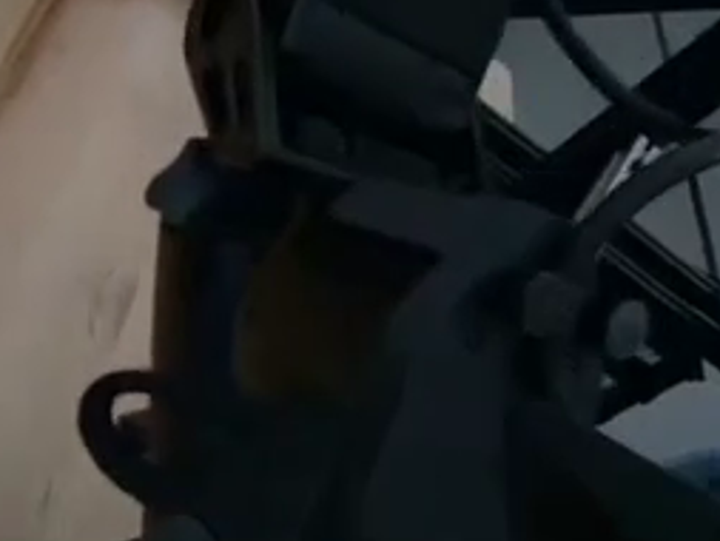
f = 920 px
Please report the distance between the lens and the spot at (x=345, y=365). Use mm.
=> 174 mm.
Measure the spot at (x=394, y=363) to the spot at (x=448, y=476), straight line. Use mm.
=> 24 mm.
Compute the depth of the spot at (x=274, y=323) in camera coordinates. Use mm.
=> 199 mm.
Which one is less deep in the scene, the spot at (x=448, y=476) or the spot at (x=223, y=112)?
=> The spot at (x=448, y=476).
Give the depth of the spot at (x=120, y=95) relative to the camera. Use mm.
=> 458 mm.
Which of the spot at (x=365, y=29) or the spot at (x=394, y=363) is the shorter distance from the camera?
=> The spot at (x=394, y=363).
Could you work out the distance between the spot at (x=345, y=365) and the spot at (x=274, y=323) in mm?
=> 30 mm.
